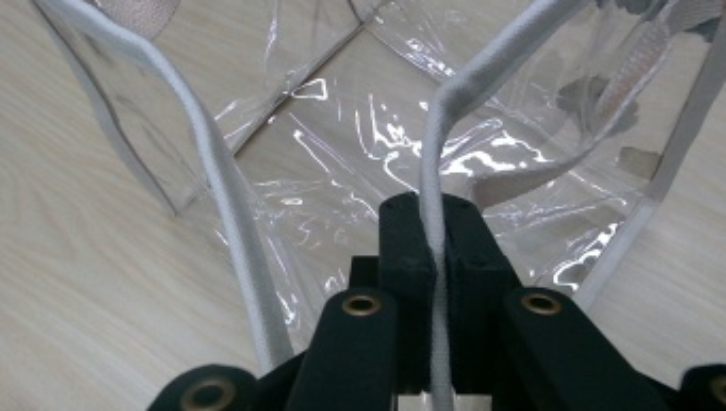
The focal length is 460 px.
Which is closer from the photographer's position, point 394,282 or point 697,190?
point 394,282

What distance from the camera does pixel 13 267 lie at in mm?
325

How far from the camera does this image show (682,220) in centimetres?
27.6

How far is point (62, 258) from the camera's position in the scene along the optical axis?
32.2cm

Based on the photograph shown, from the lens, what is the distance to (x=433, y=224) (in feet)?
0.300

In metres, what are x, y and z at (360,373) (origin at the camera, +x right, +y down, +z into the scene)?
(0.000, 0.021, 0.058)

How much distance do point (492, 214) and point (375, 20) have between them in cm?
17.7

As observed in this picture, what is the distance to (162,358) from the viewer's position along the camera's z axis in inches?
11.41

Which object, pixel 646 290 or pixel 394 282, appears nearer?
pixel 394 282

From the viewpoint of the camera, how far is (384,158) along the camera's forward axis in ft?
1.034

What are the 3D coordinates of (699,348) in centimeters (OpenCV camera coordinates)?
(18.9, 8.0, 25.1)

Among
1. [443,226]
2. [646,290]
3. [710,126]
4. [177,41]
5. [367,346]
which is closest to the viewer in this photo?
[367,346]

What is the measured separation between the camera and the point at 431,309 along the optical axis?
3.20 inches

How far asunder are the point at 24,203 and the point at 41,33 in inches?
6.20

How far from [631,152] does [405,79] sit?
16.1 cm

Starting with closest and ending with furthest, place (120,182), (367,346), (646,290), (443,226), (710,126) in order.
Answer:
1. (367,346)
2. (443,226)
3. (646,290)
4. (710,126)
5. (120,182)

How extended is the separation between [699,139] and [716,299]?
0.344ft

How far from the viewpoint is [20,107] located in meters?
0.373

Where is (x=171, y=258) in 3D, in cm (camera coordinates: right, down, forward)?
(-12.6, 3.5, 31.2)

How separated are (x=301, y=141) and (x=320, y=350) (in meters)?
0.277

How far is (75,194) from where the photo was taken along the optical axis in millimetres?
338

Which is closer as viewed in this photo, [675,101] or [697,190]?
[697,190]

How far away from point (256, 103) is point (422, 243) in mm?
286
